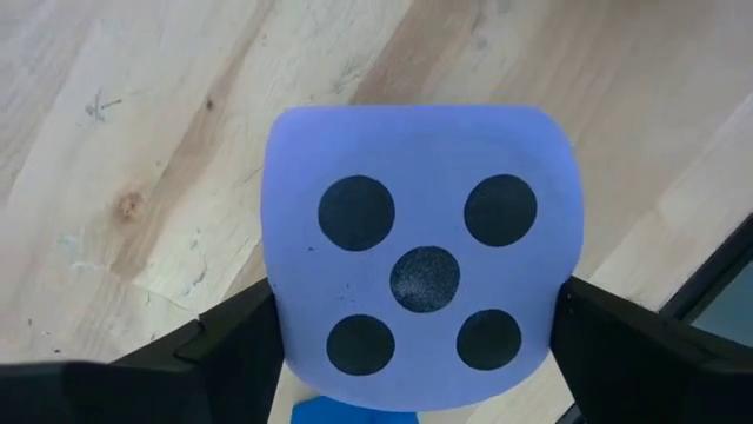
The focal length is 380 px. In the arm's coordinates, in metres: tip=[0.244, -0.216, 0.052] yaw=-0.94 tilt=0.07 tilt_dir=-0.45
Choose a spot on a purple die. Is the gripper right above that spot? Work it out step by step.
Purple die: pixel (421, 253)
Where the gripper would land: (414, 282)
Offset right in the picture ≈ -0.001 m
Offset up in the picture ≈ 0.016 m
Picture right, in the arm's axes = (cos(yaw), sin(yaw)) = (cos(-0.94), sin(-0.94)) = (0.590, -0.808)
Picture up, in the arm's axes = (-sin(yaw), cos(yaw)) = (0.808, 0.590)
Move = offset right * picture right + offset up * picture up = -0.001 * (0.590, -0.808) + 0.016 * (0.808, 0.590) = (0.012, 0.010) m
Target = tip + move = (0.244, -0.216) + (0.012, 0.010) = (0.256, -0.206) m
Length of the move = sqrt(0.012^2 + 0.010^2) = 0.016 m
Lined up (within 0.02 m)? 0.016 < 0.02, so yes
